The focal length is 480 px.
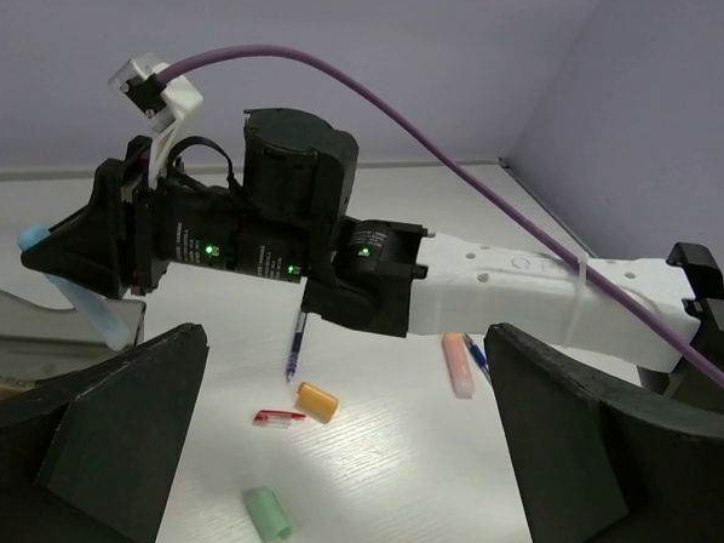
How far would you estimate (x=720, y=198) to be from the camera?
2.392ft

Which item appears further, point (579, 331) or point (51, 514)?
point (579, 331)

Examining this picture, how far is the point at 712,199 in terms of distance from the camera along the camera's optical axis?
739 millimetres

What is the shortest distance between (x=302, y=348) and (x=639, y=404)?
471 mm

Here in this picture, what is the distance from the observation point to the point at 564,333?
0.314 meters

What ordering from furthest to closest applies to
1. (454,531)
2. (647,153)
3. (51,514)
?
(647,153)
(454,531)
(51,514)

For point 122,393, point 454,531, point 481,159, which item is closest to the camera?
point 122,393

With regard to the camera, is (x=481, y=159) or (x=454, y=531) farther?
(x=481, y=159)

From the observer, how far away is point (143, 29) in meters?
0.565

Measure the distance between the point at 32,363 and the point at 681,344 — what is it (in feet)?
1.696

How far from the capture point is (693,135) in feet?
2.467

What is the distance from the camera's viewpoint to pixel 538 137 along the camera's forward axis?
1.006 m

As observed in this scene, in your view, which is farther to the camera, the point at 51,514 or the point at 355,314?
the point at 355,314

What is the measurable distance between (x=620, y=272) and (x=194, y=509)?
0.375 m

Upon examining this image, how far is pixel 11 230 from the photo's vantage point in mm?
523

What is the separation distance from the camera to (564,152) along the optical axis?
0.955m

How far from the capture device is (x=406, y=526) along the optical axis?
16.84 inches

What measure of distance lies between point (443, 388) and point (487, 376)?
0.217 feet

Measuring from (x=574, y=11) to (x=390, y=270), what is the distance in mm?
794

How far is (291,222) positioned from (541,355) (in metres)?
0.223

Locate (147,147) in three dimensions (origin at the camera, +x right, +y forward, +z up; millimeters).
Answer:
(-147, 323, 84)

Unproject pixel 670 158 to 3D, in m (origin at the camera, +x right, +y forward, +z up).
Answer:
(0.513, 0.784, 0.188)

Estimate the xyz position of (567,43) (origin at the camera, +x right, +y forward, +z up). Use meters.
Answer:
(0.387, 0.894, 0.431)
